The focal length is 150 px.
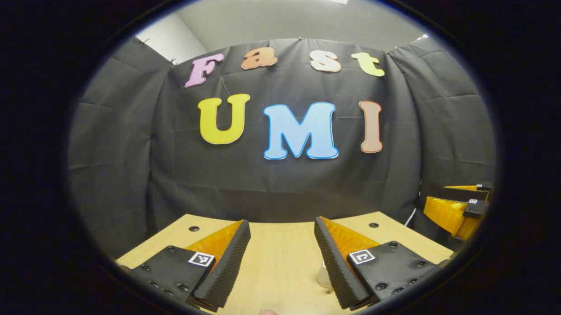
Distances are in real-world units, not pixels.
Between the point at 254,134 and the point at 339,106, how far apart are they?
38.0 cm

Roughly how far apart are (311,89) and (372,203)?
65.7 centimetres

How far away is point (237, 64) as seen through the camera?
1.805 ft

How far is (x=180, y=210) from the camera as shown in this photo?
60.0 cm

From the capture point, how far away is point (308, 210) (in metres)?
0.58

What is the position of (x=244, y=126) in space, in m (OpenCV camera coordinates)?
(-0.147, -0.148, 0.568)

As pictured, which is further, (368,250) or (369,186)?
(369,186)

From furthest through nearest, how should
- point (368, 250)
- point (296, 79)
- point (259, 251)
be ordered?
point (296, 79), point (259, 251), point (368, 250)

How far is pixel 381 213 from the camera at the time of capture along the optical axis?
1.840 feet

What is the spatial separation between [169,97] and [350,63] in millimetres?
986

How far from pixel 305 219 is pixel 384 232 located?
14.53 inches

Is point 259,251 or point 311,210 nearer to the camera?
point 259,251

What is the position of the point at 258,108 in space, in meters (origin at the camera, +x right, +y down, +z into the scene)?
(-0.092, -0.230, 0.563)

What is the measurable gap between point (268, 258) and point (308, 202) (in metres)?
0.31

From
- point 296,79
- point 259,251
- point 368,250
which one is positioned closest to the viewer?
point 368,250

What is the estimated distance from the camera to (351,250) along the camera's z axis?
2.76 inches

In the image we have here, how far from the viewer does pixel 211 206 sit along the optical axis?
59.9 cm

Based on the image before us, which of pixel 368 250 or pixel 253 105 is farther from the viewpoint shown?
pixel 253 105

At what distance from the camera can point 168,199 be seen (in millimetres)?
593

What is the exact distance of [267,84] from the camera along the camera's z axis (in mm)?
550

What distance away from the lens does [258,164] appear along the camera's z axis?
57.1 cm

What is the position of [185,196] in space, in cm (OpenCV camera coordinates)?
(-48.7, 22.4, 59.8)

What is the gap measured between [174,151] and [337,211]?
2.819 feet
